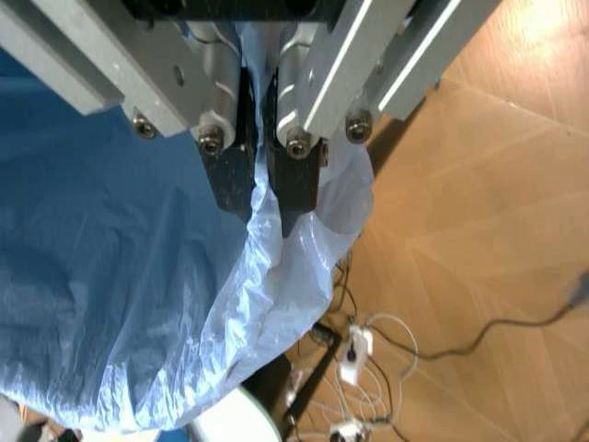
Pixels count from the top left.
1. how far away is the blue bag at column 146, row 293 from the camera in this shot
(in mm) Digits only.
172
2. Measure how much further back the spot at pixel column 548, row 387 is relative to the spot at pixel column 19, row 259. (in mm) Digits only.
744
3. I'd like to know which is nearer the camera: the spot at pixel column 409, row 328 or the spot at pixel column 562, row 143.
spot at pixel column 562, row 143
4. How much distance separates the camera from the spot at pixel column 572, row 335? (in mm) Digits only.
813
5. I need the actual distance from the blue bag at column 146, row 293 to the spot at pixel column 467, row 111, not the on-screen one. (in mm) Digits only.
811
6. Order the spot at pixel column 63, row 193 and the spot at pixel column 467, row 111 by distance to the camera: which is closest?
spot at pixel column 63, row 193
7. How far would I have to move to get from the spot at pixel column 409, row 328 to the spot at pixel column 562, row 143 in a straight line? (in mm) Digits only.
635
